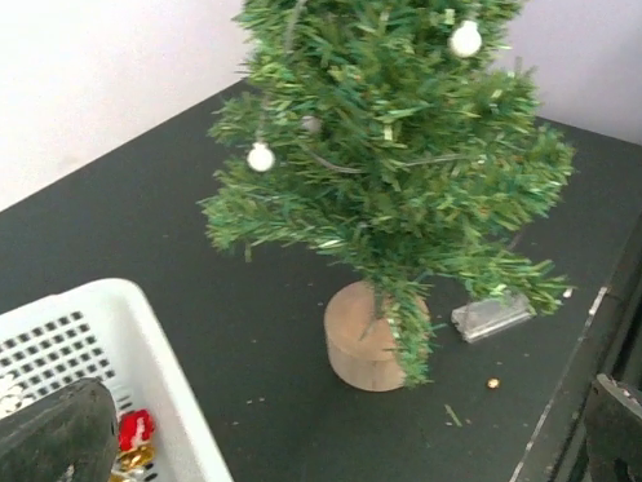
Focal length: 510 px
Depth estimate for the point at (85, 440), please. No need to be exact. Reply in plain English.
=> Relative to the camera, the point at (85, 440) sits at a depth of 0.09m.
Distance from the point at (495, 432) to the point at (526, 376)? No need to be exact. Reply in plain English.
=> The distance separating the point at (526, 376) and the point at (495, 432) is roughly 0.07m.
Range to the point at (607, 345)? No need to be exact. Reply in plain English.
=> The distance from the camera to the point at (607, 345) is 0.48m.
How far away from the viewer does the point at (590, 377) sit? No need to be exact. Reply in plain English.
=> The picture puts the point at (590, 377) at a depth of 0.45m.
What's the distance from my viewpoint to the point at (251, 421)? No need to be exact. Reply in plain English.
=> The depth of the point at (251, 421) is 0.45m.
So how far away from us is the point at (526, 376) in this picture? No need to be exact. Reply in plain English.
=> The camera sees the point at (526, 376) at a depth of 0.46m.
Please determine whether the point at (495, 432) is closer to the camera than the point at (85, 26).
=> Yes
